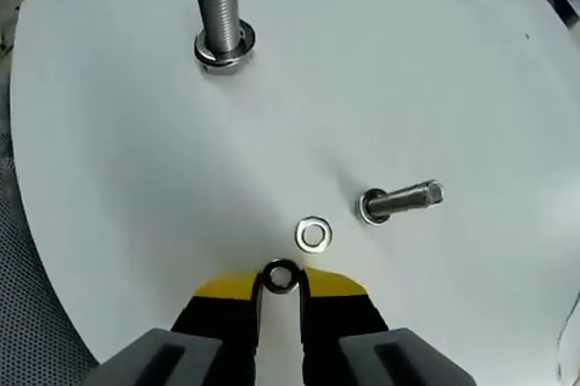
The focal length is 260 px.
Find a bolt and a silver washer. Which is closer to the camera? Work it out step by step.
Bolt: pixel (400, 201), depth: about 9.4 cm
Silver washer: pixel (313, 233), depth: about 12.7 cm
Comparison: 9.4 < 12.7
Closer to the camera: bolt
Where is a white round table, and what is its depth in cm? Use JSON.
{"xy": [434, 26], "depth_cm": 17.3}
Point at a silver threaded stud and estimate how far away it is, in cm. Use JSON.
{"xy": [219, 14], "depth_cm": 10.9}
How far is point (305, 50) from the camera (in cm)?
15.6
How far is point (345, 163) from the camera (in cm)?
13.7
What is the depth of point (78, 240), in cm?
12.1
